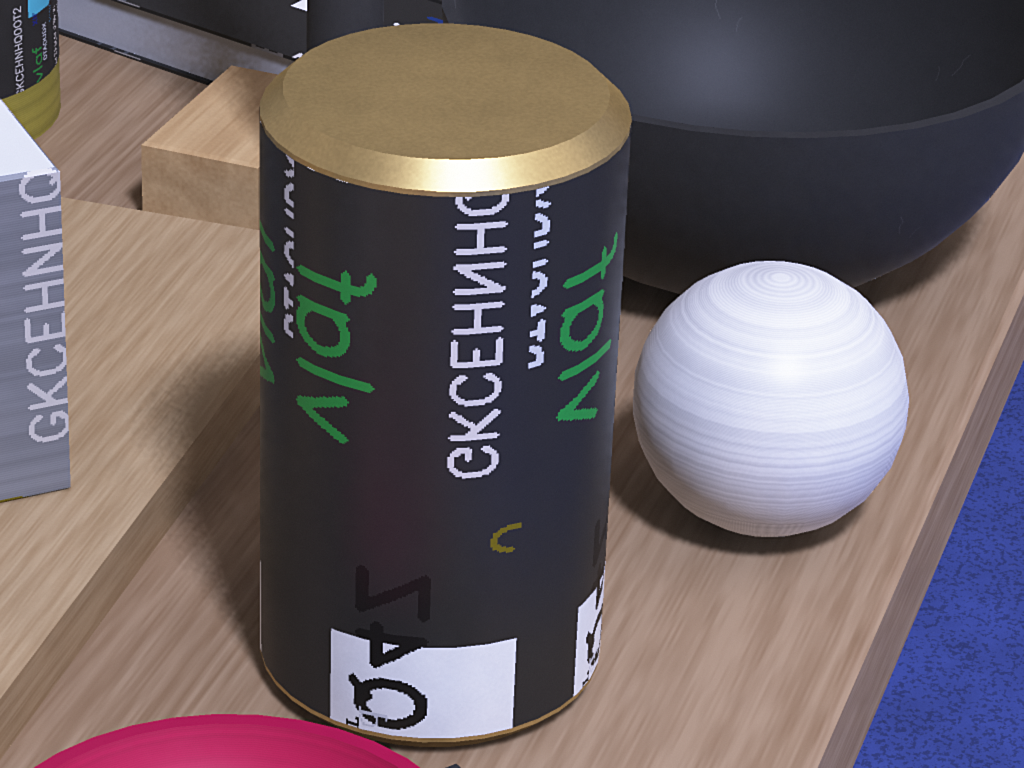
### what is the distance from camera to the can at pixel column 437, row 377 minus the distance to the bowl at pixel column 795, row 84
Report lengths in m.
-0.265 metres

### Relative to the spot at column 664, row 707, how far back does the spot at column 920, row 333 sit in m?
0.135 metres

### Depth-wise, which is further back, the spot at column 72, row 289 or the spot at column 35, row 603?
the spot at column 72, row 289

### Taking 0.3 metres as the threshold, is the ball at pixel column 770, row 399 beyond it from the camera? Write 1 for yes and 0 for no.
1

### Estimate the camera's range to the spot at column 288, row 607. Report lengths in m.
0.616 metres

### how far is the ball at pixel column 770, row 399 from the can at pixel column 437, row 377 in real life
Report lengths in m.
0.101 metres

